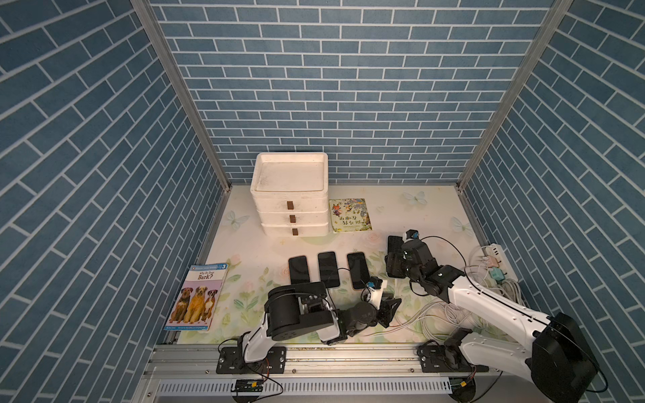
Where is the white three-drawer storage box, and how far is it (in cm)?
(289, 191), 86.4 cm
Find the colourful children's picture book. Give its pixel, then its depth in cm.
(349, 215), 111.2 cm
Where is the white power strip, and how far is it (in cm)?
(496, 250), 97.9 cm
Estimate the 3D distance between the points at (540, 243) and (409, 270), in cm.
46.1
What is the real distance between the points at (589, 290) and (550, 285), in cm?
12.2
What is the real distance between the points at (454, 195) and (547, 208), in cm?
44.5
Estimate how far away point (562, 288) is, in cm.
72.9
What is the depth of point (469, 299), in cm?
54.0
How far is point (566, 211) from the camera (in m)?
0.71
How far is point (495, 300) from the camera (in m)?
0.51
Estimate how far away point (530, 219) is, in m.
0.84
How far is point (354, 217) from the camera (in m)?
1.10
